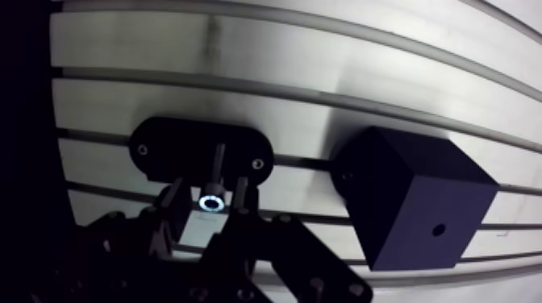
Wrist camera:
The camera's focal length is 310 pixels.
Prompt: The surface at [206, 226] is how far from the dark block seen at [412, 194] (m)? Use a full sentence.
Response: The surface at [206, 226] lies at a distance from the dark block seen at [412, 194] of about 0.166 m.

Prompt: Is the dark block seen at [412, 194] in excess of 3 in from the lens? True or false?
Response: True.

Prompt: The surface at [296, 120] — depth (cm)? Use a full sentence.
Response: The estimated depth of the surface at [296, 120] from the camera is 21.1 cm.

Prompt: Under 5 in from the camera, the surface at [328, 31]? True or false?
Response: False.

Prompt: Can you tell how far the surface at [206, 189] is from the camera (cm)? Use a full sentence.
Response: Relative to the camera, the surface at [206, 189] sits at a depth of 17.4 cm.

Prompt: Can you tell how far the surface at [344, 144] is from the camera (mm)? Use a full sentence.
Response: The surface at [344, 144] is at a depth of 221 mm.

